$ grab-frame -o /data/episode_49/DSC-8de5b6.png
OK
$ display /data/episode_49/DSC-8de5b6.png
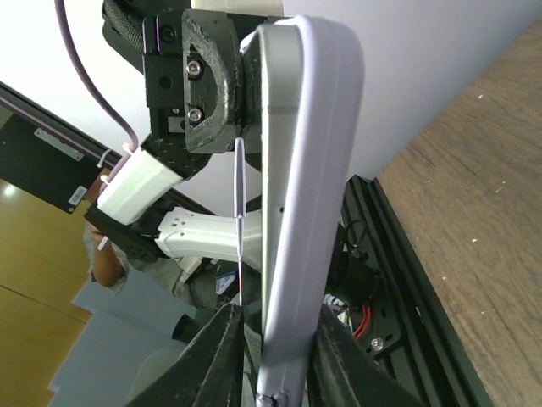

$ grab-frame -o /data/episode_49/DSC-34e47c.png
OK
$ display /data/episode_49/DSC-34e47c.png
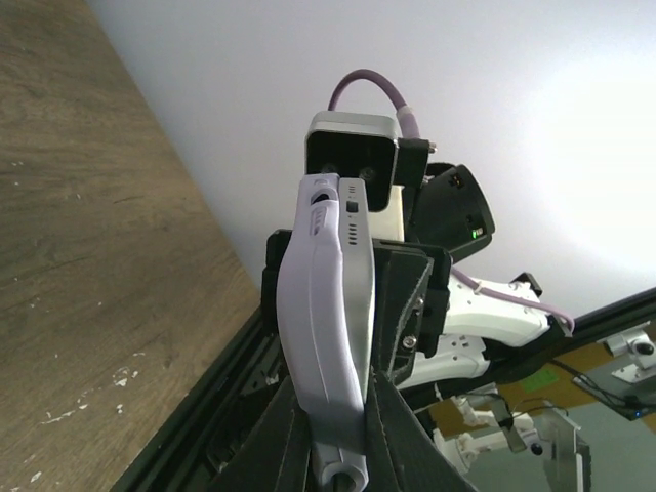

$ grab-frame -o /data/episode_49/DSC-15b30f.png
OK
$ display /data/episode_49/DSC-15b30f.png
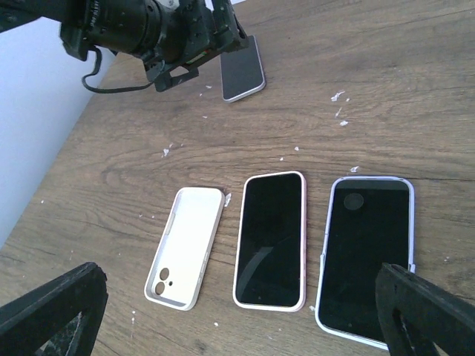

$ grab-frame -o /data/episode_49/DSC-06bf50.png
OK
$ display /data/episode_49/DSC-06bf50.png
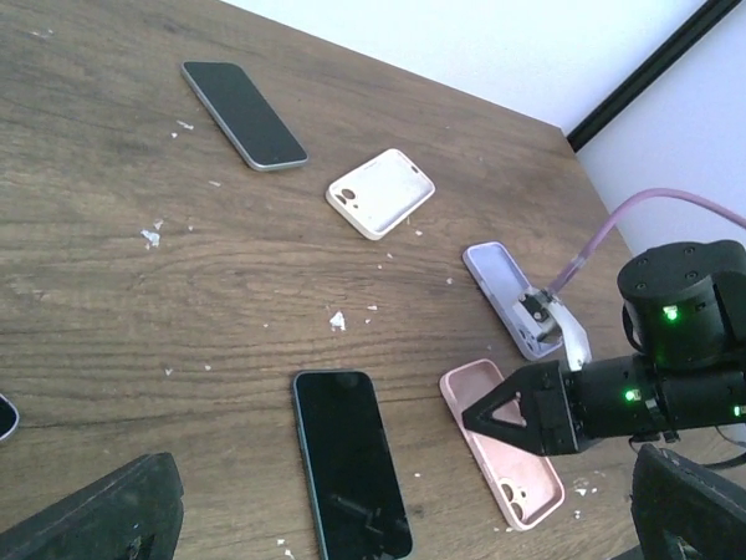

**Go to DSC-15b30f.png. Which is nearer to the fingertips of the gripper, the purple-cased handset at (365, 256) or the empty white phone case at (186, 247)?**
The purple-cased handset

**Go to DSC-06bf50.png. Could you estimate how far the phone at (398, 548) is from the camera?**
34.9 centimetres

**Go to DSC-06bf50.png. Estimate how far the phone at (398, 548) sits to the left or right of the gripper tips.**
Left by 0.4 centimetres

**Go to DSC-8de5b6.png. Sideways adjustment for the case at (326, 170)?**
Right by 1.0 centimetres

